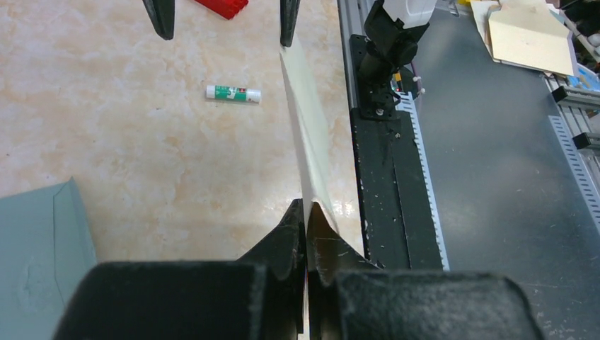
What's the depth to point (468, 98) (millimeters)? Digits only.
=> 627
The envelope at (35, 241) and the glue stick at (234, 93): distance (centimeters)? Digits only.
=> 30.6
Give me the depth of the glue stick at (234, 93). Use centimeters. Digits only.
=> 47.1
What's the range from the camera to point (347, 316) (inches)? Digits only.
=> 1.2
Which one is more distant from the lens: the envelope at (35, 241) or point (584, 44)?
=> point (584, 44)
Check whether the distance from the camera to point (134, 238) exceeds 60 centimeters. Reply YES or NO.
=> NO.
